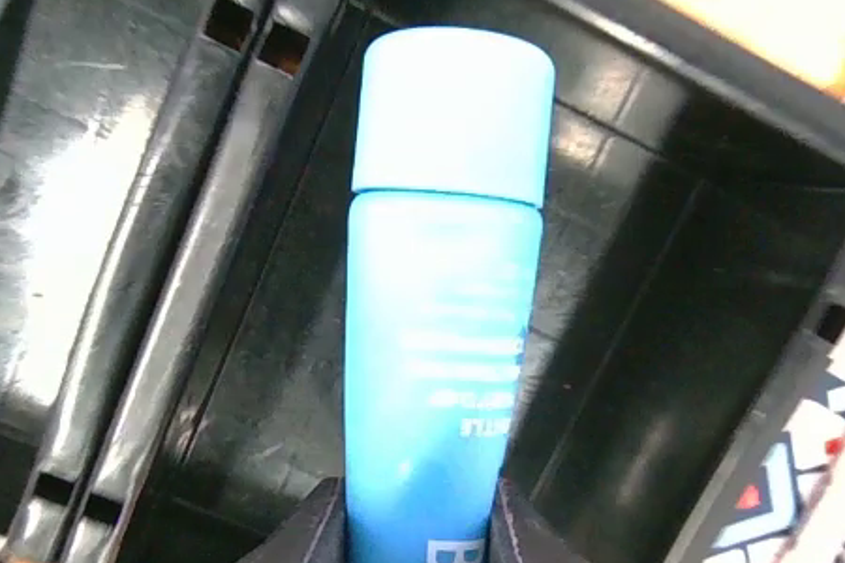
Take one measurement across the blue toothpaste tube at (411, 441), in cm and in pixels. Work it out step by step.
Physical size ≈ 2.4 cm
Edge pixels: (345, 436), (507, 449)
Size in pixels = √((507 - 345)² + (449 - 436)²) = 163 px
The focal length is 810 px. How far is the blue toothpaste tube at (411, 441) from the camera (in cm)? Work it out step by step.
Distance from the camera = focal length × physical size / size in pixels = 810 × 2.4 / 163 = 11.9 cm
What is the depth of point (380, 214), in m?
0.111
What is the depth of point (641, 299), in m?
0.226
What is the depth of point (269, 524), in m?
0.239
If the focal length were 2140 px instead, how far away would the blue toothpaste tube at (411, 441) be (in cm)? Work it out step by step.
Distance from the camera = focal length × physical size / size in pixels = 2140 × 2.4 / 163 = 31.5 cm
